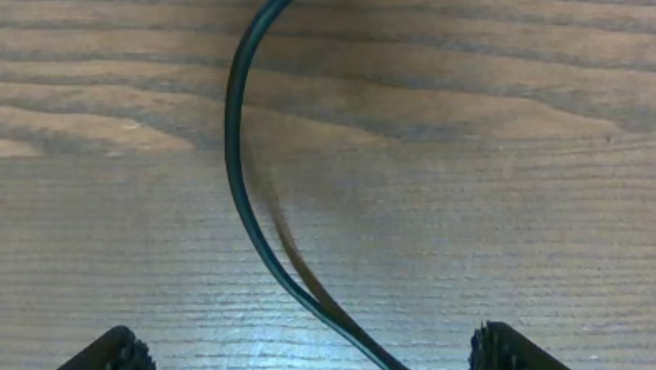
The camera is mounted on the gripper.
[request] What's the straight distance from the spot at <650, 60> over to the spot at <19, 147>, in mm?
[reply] approximately 242 mm
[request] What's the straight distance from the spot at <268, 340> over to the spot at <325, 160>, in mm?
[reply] approximately 71 mm
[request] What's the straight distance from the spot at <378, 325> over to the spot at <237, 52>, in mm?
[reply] approximately 116 mm
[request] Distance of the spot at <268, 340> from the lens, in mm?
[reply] approximately 205 mm
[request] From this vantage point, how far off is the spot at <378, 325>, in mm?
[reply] approximately 205 mm
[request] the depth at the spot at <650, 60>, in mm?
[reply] approximately 202 mm
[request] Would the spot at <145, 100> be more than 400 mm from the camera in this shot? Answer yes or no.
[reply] no
